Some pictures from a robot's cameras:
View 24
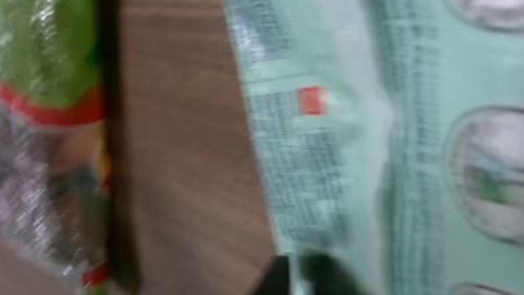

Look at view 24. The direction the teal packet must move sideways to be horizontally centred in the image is left.
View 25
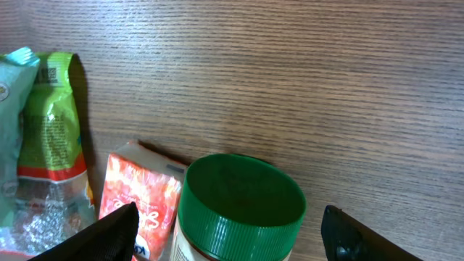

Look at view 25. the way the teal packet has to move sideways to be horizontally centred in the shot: right.
